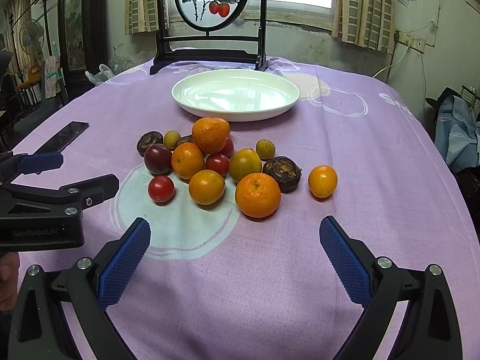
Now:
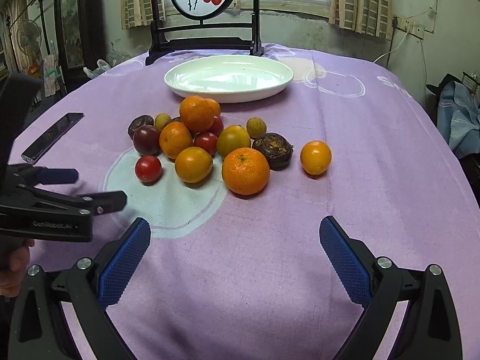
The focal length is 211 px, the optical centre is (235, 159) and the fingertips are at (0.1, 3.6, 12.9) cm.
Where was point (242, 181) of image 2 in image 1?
[256, 206]
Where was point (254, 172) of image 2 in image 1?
[268, 198]
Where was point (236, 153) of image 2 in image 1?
[250, 179]
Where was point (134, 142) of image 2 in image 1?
[145, 160]
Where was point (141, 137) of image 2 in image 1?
[153, 156]
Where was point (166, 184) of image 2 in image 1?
[179, 205]
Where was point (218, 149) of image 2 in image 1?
[230, 171]
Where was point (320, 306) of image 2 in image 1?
[326, 320]
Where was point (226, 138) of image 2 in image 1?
[238, 162]
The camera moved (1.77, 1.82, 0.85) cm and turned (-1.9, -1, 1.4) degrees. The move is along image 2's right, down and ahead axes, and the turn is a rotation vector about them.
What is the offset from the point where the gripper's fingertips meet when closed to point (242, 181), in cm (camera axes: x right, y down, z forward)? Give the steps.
Same point in image 1: (256, 206)
Lens distortion: small
With the camera's turn undone = (256, 206) rotated by (1.9, 1, -1.4) degrees = (261, 198)
Parallax in x = 261 − 242 = 19 px
Pixels from centre = 261 − 235 = 26 px
Depth = (focal length × move right − pixels from centre × move ahead) / parallax = (211 × 1.77 − 26 × 0.85) / 19 = (373.47 − 22.1) / 19 = 351.37 / 19 = 18.5 cm
Right of the camera = (x − centre x) × depth / focal length = (242 − 235) × 18.5 / 211 = 0.6 cm
Down from the camera = (y − centre y) × depth / focal length = (181 − 159) × 18.5 / 211 = 1.9 cm
From the fingertips = (right, down, depth) − fingertips = (0.6, 1.9, 18.5) − (0.1, 3.6, 12.9) = (0.5, -1.7, 5.6) cm
Between the fingers? no
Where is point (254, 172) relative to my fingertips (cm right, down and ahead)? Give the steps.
Same point in image 1: (268, 198)
Lens distortion: small
With the camera's turn undone = (268, 198) rotated by (1.9, 1, -1.4) degrees = (272, 190)
Parallax in x = 272 − 254 = 18 px
Pixels from centre = 272 − 235 = 37 px
Depth = (focal length × move right − pixels from centre × move ahead) / parallax = (211 × 1.77 − 37 × 0.85) / 18 = (373.47 − 31.45) / 18 = 342.02 / 18 = 19.0 cm
Right of the camera = (x − centre x) × depth / focal length = (254 − 235) × 19.0 / 211 = 1.7 cm
Down from the camera = (y − centre y) × depth / focal length = (172 − 159) × 19.0 / 211 = 1.2 cm
From the fingertips = (right, down, depth) − fingertips = (1.7, 1.2, 19.0) − (0.1, 3.6, 12.9) = (1.6, -2.4, 6.1) cm
Between the fingers? no
